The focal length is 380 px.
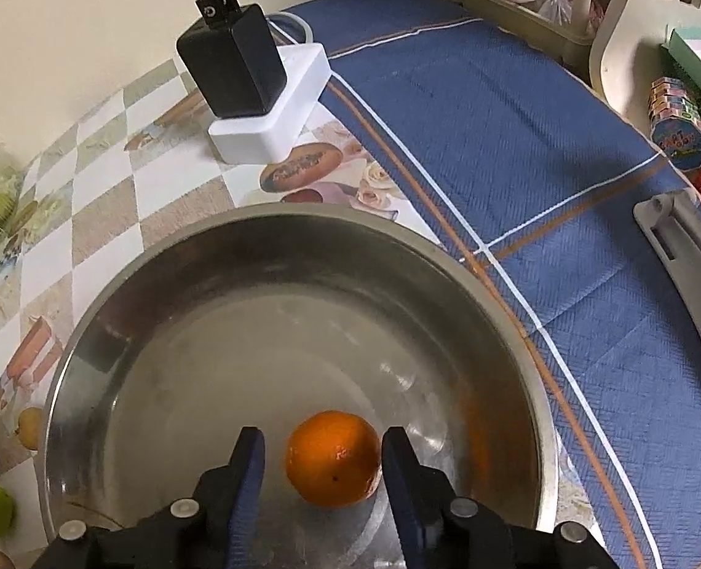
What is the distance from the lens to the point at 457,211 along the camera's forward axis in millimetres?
193

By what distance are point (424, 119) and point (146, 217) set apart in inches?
7.73

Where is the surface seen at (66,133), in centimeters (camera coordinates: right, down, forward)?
(-32.6, -19.7, 32.8)

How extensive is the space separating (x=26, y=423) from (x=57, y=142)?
349mm

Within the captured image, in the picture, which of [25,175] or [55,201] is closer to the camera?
[55,201]

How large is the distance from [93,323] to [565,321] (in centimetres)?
23.4

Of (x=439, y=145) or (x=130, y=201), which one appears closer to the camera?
(x=439, y=145)

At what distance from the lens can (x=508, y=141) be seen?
0.213 meters

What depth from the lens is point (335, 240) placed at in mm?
167

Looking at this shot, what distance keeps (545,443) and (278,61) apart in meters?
0.242

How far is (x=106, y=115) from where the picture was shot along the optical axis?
315 millimetres

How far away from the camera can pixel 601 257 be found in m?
0.170

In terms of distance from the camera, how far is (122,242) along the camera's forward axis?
8.78 inches

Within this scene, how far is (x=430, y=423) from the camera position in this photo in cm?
14.5

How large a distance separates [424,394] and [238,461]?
8.7 cm

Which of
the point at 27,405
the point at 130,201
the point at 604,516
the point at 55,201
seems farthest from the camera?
the point at 55,201

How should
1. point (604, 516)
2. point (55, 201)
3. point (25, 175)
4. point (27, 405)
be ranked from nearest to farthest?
point (604, 516)
point (27, 405)
point (55, 201)
point (25, 175)

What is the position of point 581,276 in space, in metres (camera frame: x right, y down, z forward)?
(0.118, -0.008, 0.167)

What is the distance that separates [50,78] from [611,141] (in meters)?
0.539

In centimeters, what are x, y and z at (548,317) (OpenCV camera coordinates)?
(9.4, 1.3, 16.1)

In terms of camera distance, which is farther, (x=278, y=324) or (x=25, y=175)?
(x=25, y=175)

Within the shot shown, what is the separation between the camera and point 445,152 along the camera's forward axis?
0.214 meters

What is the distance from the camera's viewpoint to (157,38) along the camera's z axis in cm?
32.1
